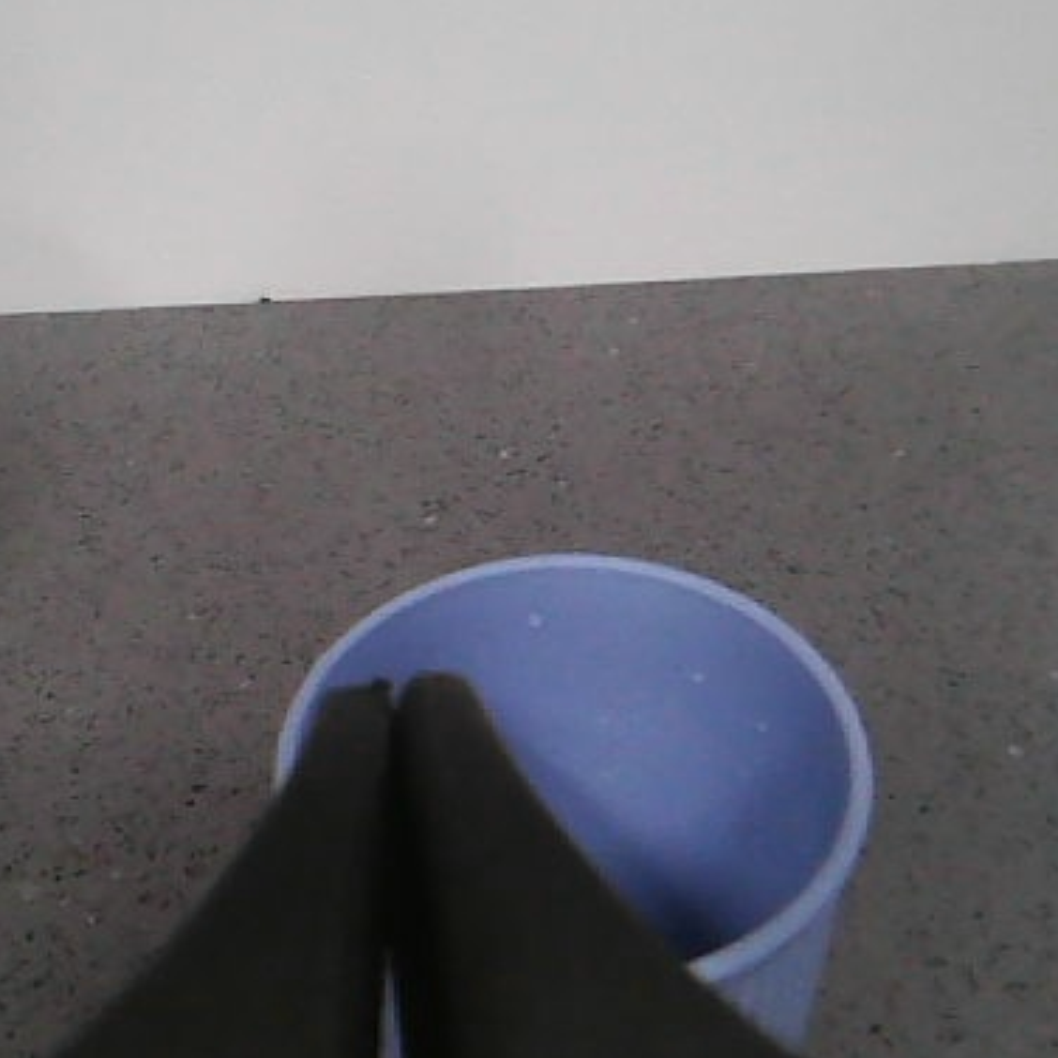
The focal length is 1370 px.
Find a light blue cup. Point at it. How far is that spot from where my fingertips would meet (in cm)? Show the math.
Where the fingertips would meet: pixel (412, 783), depth ≈ 11.7 cm
Light blue cup: pixel (671, 718), depth ≈ 23.4 cm
Ahead = object depth − fingertip depth = 23.4 − 11.7 = 11.7 cm
Right of the fingertips ≈ 4.5 cm
Down from the fingertips ≈ 2.1 cm
Total distance = √(ahead² + right² + down²) = √(11.7² + 4.5² + 2.1²) = 12.7 cm
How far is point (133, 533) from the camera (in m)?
0.43
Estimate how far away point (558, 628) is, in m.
0.23
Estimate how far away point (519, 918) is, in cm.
7.8
